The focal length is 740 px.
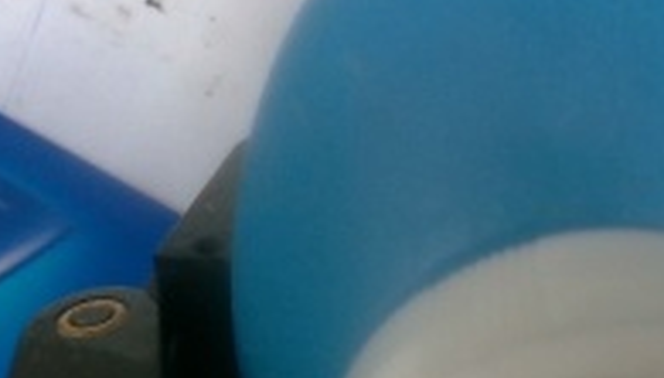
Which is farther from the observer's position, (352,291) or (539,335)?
(352,291)

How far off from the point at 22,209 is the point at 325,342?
24.2 cm

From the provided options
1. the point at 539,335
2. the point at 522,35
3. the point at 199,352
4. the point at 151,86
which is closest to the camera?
the point at 539,335

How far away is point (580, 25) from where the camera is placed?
7.8 centimetres

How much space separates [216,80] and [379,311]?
0.252 metres

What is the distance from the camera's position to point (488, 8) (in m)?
0.081

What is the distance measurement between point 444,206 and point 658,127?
0.94 inches

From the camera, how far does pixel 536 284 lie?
0.210 ft

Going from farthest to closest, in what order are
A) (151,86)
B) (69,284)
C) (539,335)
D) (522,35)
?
1. (151,86)
2. (69,284)
3. (522,35)
4. (539,335)

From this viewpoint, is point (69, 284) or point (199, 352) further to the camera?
point (69, 284)

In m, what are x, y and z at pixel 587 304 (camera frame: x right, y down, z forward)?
(0.021, 0.010, 0.060)

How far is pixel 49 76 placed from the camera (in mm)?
333

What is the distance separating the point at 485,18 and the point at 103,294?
0.057m

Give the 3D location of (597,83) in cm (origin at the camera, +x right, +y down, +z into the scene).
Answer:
(2.8, -1.1, 7.5)

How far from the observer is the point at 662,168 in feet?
0.237

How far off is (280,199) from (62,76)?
27.0cm

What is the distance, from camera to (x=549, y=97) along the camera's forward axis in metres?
0.076

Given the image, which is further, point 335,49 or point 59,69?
point 59,69

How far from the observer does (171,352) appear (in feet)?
0.309

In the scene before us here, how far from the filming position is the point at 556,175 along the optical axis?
74 mm

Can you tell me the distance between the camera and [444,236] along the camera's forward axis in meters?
0.077

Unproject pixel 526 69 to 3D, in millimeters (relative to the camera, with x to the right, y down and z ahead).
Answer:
(21, -13, 78)
